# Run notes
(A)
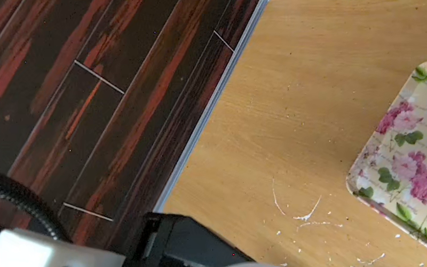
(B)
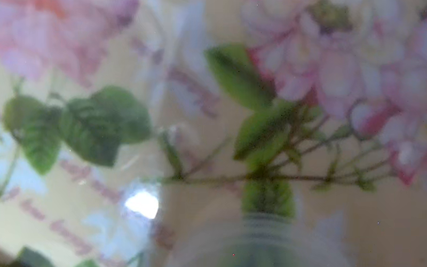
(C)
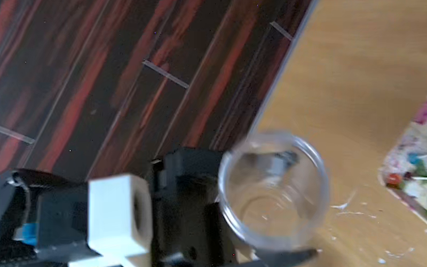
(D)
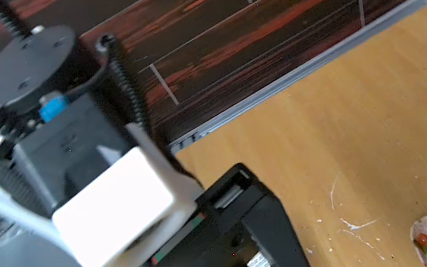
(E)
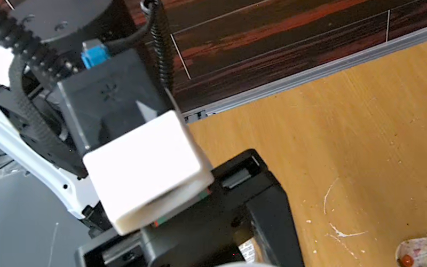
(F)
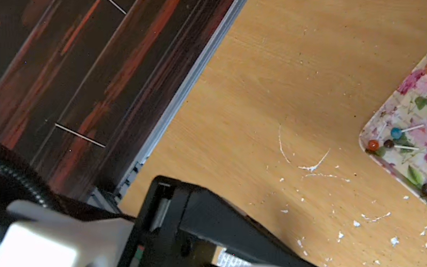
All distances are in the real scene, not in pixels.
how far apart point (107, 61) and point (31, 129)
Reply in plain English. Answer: The actual distance between point (107, 61) and point (31, 129) is close to 17.0 cm.
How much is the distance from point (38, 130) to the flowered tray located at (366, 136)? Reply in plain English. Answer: Straight-line distance, point (38, 130) to the flowered tray located at (366, 136): 54.8 cm.
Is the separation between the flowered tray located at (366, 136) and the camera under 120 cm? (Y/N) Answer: Y
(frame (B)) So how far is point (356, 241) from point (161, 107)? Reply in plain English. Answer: A string stretched from point (356, 241) to point (161, 107) would measure 5.7 cm.
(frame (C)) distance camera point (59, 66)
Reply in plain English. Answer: The z-distance from the camera to point (59, 66) is 70.2 cm.
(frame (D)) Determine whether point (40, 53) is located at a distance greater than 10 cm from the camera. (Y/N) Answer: Y
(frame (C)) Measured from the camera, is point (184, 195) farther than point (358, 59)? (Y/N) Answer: N
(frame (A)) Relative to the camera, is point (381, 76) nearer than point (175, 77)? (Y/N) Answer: Y
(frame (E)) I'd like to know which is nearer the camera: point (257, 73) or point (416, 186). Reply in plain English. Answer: Between point (257, 73) and point (416, 186), the one more in the foreground is point (416, 186).
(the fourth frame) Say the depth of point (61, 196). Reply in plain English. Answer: In camera coordinates, point (61, 196) has a depth of 11.4 cm.
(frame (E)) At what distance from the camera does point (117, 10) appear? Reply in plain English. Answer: Judging by eye, point (117, 10) is 18.1 cm from the camera.
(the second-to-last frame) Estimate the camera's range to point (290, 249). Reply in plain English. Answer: The estimated depth of point (290, 249) from the camera is 16.5 cm.
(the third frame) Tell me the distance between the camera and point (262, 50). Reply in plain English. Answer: The camera is separated from point (262, 50) by 86.0 cm.
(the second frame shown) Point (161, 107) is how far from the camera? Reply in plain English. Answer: The estimated depth of point (161, 107) from the camera is 8.7 cm.
